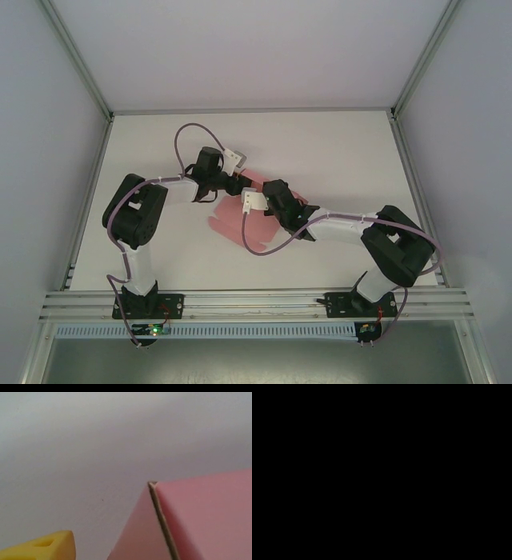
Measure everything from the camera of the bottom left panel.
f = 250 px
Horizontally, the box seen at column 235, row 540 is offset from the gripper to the right.
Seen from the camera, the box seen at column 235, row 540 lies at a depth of 5.9 centimeters.
